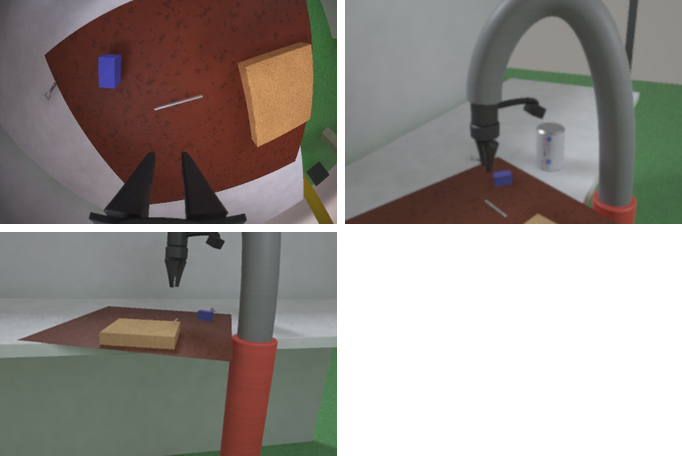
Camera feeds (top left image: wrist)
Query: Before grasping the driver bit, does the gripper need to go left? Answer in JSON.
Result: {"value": false}
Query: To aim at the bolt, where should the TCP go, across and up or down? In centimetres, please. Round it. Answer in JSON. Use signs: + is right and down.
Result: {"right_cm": -21, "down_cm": -4}
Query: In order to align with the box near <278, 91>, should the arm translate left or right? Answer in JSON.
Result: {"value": "right"}
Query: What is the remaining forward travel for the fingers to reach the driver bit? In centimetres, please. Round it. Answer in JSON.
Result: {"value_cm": 9}
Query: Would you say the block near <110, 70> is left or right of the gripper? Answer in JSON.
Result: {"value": "left"}
